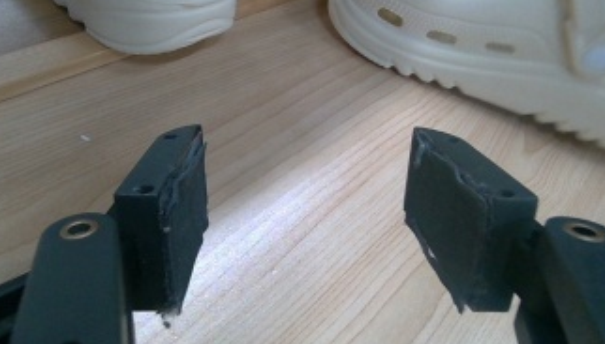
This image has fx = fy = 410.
is the rack at pixel 36,68 more distant from the lens than the spot at 419,68
No
Say how much deeper the spot at 602,96 sits than the spot at 233,265. No need to be exact.
Around 9 cm
Would the spot at 457,232 be more than 4 cm from the camera in this shot?
Yes
Camera-to-spot at 17,181 range? No need to be exact.
Around 17 cm
